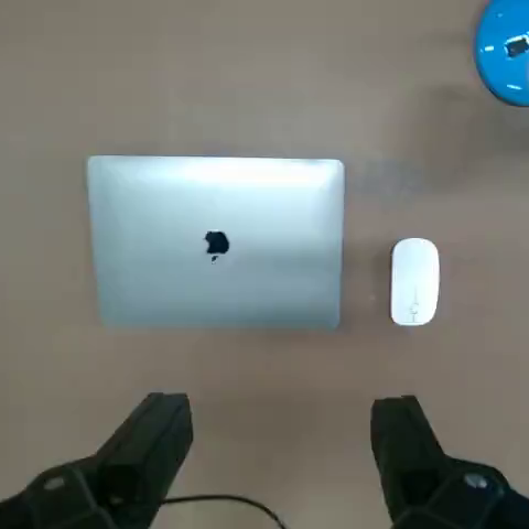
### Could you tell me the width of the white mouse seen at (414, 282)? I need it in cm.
6.2 centimeters

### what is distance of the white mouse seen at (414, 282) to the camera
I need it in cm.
53.3 centimeters

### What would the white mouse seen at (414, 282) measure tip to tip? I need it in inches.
4.4 inches

